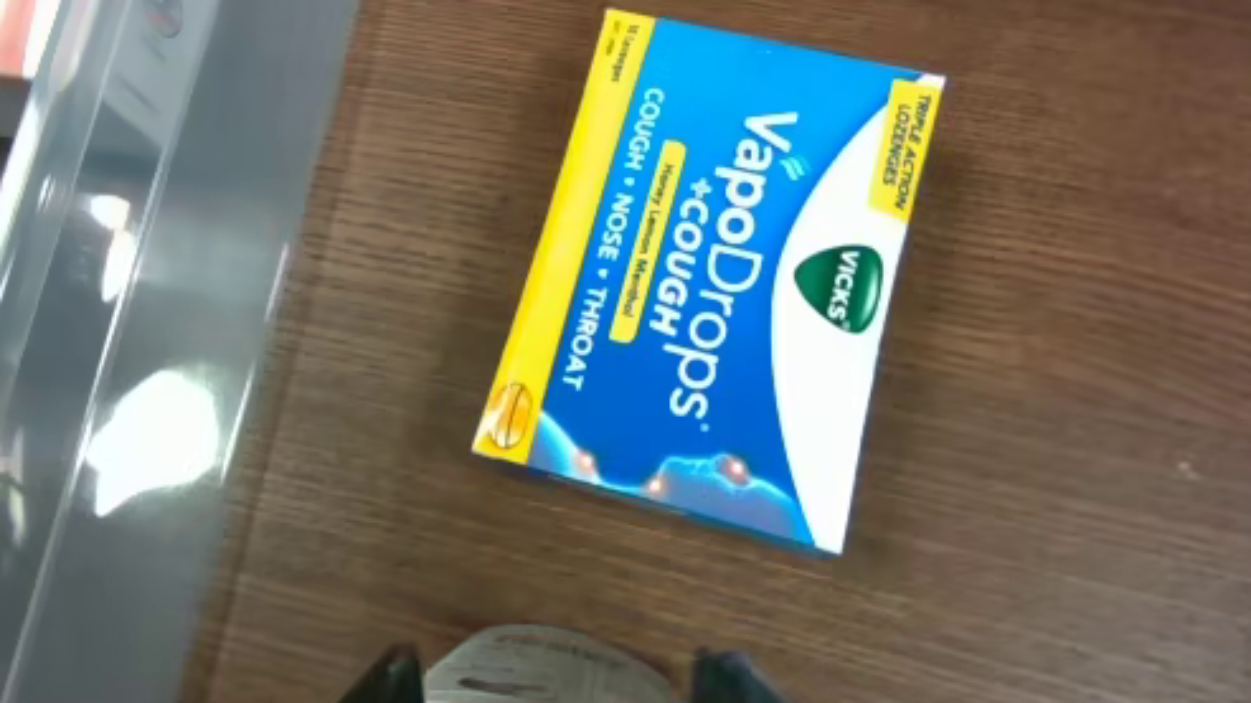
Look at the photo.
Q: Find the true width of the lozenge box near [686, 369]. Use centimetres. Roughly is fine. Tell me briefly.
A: Roughly 8 centimeters.
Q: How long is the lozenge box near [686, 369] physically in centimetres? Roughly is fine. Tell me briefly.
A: Somewhere around 11 centimeters.
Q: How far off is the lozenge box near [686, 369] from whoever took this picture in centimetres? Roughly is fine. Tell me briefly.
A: It's roughly 18 centimeters from the lens.
